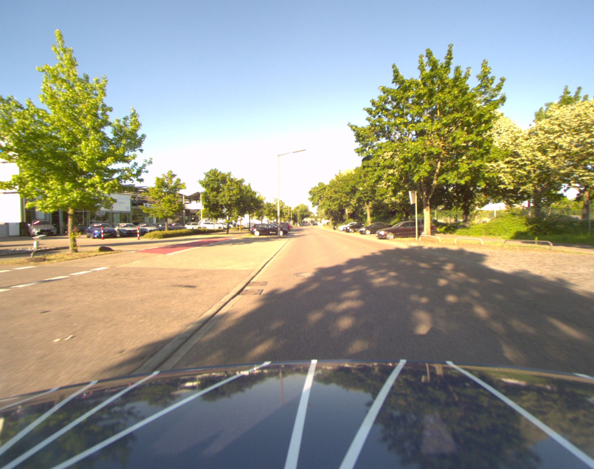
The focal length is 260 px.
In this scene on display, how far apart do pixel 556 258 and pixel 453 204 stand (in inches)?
715

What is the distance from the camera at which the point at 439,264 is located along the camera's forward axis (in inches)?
396

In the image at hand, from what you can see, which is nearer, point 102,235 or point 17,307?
point 17,307

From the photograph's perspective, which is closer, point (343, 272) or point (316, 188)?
point (343, 272)

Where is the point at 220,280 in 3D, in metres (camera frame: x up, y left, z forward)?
(-1.35, 2.24, 7.98)

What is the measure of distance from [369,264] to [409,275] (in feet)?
7.33

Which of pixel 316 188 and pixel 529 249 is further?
pixel 316 188

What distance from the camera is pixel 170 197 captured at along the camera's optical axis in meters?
26.8

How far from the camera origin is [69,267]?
9.81 metres

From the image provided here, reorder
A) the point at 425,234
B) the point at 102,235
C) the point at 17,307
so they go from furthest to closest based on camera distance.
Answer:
the point at 102,235 → the point at 425,234 → the point at 17,307

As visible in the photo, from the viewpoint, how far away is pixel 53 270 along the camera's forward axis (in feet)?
30.8

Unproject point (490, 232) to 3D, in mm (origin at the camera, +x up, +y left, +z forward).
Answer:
(159, -14309, 18371)

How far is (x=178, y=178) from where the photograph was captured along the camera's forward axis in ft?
93.2

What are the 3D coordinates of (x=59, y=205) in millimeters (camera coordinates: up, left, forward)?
(1181, 9430, 11165)

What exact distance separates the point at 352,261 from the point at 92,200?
37.9 ft

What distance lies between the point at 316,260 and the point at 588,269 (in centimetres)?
900

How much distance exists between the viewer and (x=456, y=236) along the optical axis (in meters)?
22.3

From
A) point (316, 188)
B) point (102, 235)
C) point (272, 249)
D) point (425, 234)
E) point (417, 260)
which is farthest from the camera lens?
point (316, 188)

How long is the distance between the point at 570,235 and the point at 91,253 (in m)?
26.9

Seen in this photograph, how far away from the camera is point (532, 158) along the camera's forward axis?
17196 millimetres

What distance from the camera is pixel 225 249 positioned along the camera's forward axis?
16013 mm

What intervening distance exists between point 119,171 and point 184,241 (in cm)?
1054

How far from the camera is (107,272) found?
9.03m
